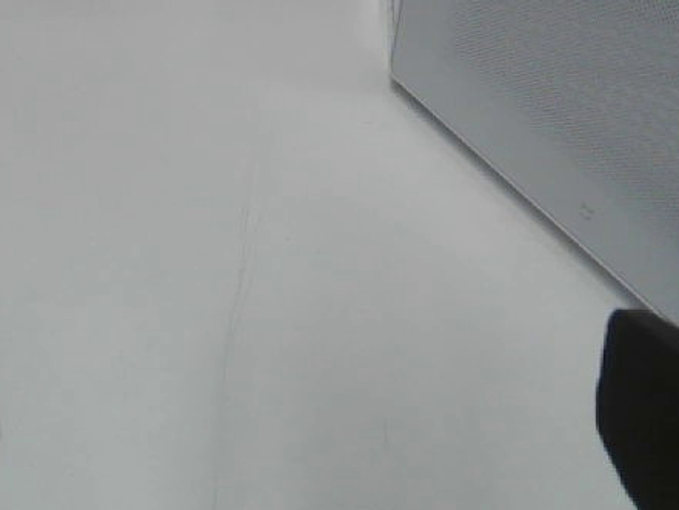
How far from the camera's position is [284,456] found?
378 mm

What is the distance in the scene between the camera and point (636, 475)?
0.118 meters

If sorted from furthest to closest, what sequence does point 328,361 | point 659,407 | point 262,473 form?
point 328,361
point 262,473
point 659,407

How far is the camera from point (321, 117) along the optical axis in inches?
20.51

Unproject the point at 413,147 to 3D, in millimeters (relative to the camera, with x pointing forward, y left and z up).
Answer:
(508, -50, 72)

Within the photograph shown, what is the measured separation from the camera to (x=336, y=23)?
58.6 centimetres

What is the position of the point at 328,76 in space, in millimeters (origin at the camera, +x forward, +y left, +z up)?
(548, 8, 131)

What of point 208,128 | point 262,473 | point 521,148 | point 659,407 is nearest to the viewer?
point 659,407

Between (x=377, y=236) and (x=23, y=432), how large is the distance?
22.0 cm

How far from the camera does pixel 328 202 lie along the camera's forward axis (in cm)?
47.5

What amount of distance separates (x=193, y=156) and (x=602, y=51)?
0.844 ft

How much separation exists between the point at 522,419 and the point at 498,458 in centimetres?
2.5

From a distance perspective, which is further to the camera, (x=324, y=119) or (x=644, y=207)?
(x=324, y=119)

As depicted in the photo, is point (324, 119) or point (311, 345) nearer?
point (311, 345)

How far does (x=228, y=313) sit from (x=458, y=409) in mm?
132

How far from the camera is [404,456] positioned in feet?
1.252

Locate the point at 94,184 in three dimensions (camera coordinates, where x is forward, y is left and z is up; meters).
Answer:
(0.474, 0.155, 0.045)

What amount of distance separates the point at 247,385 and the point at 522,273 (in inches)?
6.80

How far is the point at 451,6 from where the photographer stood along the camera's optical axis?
0.452 metres

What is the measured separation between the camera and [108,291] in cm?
42.7

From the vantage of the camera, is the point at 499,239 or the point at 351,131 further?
the point at 351,131

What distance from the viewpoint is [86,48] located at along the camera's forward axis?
21.74 inches

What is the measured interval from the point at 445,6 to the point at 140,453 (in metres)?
0.305
